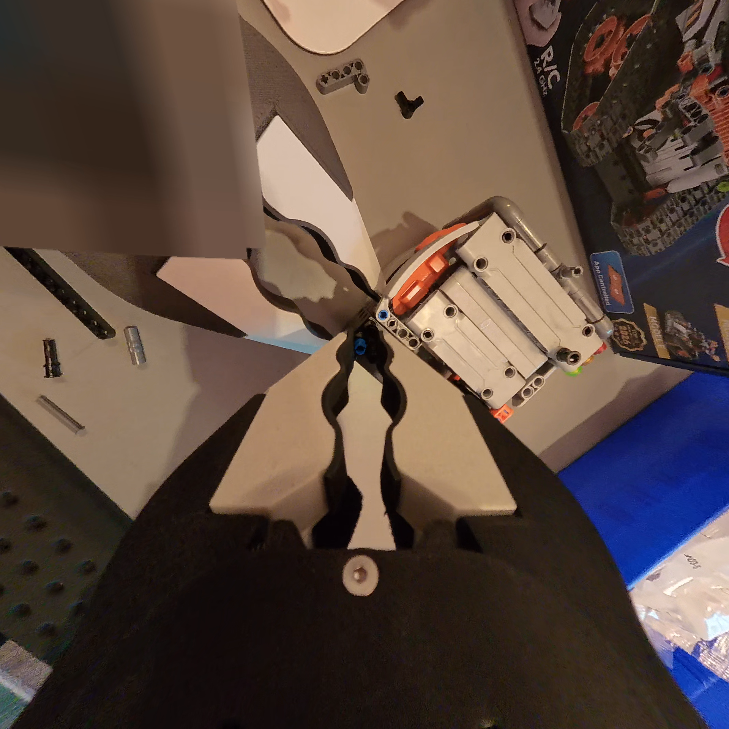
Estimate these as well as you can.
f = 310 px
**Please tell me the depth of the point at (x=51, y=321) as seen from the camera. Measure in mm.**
Depth: 193 millimetres.

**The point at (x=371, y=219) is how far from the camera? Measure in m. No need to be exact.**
The camera is 0.22 metres from the point at (x=371, y=219).

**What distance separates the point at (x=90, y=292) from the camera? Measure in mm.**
Somewhere near 194 millimetres.

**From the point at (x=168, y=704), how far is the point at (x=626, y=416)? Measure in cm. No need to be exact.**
I get 38 centimetres.

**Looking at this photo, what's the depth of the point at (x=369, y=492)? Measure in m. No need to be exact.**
About 0.26 metres from the camera.

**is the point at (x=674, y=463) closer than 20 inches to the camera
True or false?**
true

